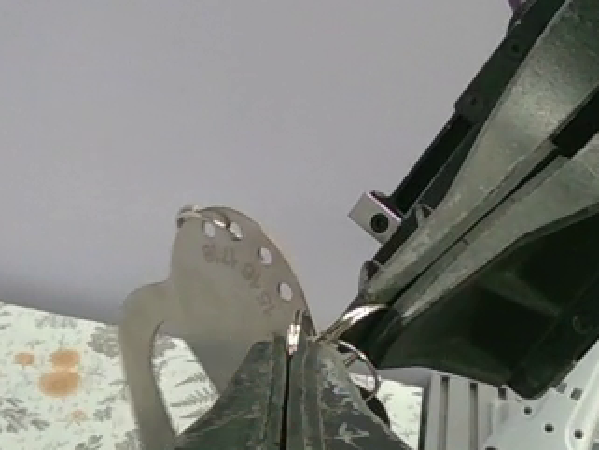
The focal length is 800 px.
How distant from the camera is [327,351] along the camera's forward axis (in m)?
0.132

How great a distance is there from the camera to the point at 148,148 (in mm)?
787

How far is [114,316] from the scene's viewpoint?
0.874 metres

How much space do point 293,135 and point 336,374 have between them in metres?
0.645

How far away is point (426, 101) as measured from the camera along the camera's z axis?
718 millimetres

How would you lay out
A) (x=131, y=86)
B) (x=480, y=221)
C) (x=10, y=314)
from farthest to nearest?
(x=10, y=314), (x=131, y=86), (x=480, y=221)

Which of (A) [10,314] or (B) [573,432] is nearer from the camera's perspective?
(B) [573,432]

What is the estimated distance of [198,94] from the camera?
0.755 m

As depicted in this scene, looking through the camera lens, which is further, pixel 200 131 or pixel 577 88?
pixel 200 131

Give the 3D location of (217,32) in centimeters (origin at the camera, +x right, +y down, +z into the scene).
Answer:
(-7.4, -17.2, 73.0)

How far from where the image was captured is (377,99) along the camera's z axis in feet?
2.380

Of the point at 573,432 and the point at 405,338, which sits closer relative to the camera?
the point at 405,338

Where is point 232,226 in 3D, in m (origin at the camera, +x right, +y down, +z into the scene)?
(-0.012, 0.000, 0.147)

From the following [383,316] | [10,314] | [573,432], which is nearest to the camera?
[383,316]

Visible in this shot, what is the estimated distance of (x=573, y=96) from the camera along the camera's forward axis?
0.652ft

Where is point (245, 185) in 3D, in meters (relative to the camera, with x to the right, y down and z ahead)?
(-0.052, -0.037, 0.783)

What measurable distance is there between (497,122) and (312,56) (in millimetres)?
541

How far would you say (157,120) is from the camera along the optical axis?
0.774 metres

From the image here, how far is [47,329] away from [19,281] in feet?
0.254

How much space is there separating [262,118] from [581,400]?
0.394m

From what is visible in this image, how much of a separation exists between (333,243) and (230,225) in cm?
64.4

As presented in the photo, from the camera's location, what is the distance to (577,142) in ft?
0.644

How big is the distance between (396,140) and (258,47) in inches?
5.91
